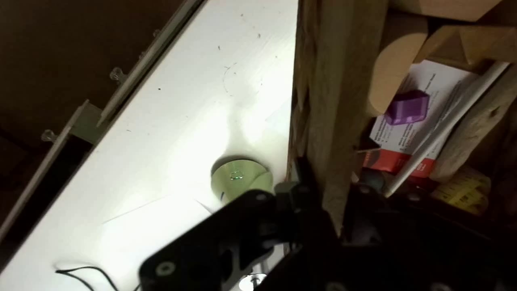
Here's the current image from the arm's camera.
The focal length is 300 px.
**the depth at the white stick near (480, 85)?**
Around 8.1 in.

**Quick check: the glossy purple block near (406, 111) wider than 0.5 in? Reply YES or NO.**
YES

